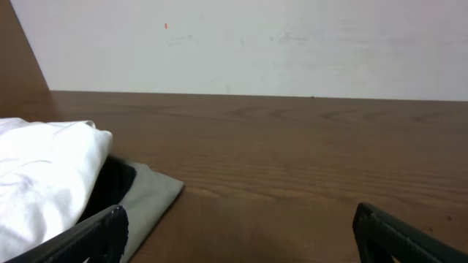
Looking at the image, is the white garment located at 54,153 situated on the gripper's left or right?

Left.

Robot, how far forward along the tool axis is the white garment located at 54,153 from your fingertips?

12.6 cm.

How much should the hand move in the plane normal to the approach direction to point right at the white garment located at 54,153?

Left: 17.7 cm; down: 4.7 cm.

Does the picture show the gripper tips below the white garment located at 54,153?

Yes.

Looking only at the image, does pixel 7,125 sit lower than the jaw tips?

No.

